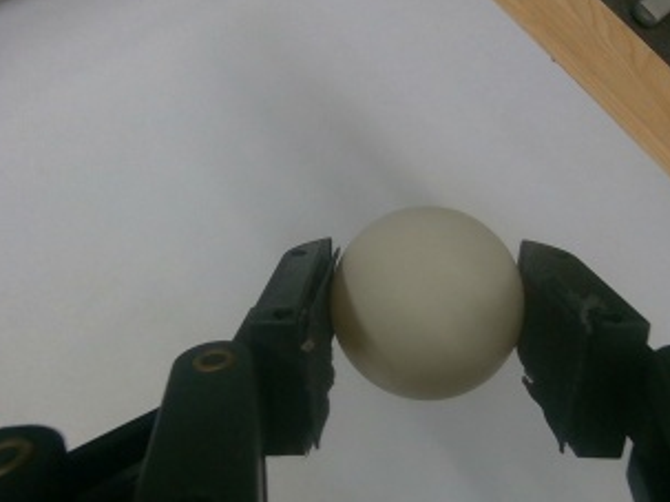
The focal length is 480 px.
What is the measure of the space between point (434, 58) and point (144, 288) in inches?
8.69

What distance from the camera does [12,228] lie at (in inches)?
9.90

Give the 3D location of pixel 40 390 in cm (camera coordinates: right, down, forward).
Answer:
(-13.5, 6.5, 23.4)

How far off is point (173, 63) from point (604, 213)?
10.82 inches

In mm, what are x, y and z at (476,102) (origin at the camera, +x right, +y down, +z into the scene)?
(90, -94, 299)

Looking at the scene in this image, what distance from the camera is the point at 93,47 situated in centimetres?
28.1

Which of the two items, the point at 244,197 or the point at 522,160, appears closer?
the point at 244,197

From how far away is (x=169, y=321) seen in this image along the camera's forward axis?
0.247 m

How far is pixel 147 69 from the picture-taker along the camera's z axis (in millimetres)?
282

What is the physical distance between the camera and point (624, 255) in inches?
11.08

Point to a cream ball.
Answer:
[425, 306]

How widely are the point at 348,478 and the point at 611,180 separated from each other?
240 mm

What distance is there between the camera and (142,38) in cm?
28.6

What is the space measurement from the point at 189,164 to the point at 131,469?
223mm

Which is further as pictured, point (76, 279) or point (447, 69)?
point (447, 69)

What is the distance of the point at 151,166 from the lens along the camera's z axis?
0.876ft

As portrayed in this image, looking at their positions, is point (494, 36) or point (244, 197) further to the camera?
point (494, 36)

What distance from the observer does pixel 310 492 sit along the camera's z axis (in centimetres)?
23.3
